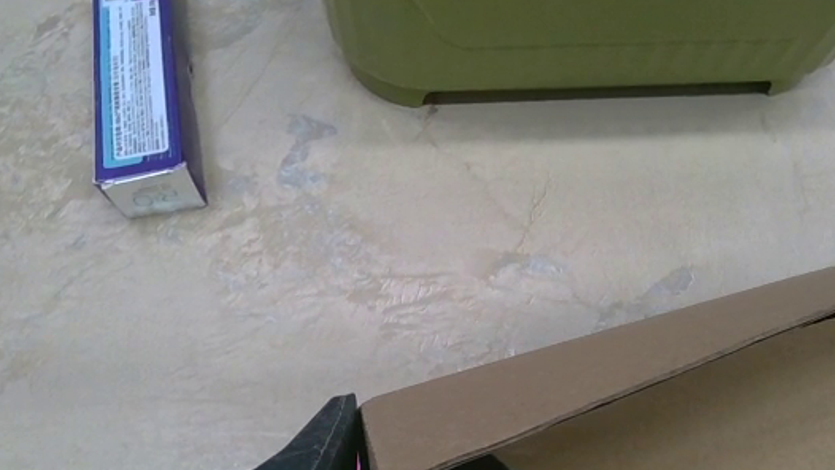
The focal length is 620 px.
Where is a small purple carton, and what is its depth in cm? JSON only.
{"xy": [148, 173], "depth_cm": 33.2}
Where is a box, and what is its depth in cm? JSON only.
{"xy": [734, 424], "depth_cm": 18.0}
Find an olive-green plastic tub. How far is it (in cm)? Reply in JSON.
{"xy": [434, 8], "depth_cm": 31.9}
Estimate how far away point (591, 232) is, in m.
0.371
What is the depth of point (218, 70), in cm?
41.2
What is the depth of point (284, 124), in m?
0.395
